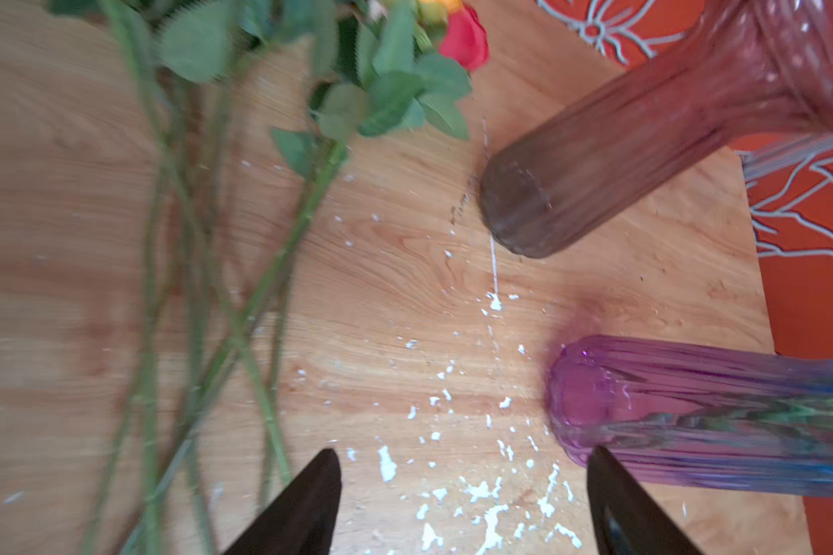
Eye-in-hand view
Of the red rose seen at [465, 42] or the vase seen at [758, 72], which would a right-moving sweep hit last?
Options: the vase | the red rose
the vase
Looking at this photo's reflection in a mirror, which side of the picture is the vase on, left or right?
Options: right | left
left
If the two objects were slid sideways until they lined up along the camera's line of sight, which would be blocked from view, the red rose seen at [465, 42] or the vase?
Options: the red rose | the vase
the red rose
